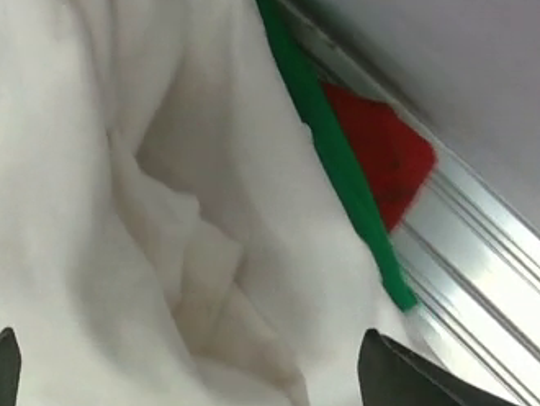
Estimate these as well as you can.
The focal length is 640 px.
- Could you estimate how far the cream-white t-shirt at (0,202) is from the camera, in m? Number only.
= 0.201
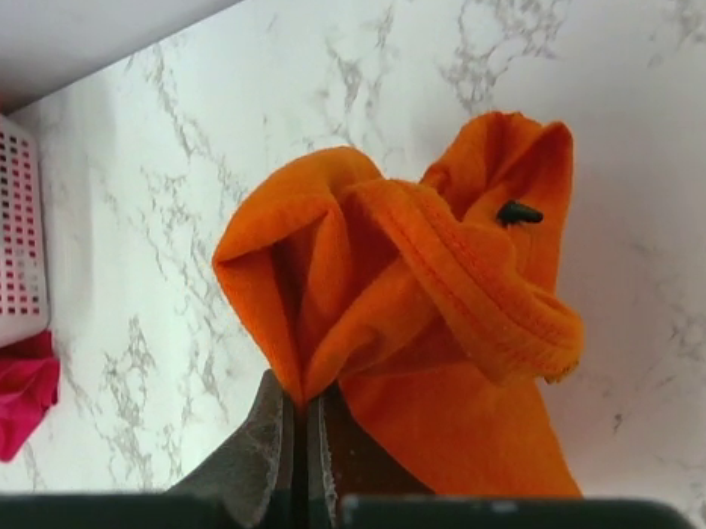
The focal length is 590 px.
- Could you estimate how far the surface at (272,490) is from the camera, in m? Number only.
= 0.075
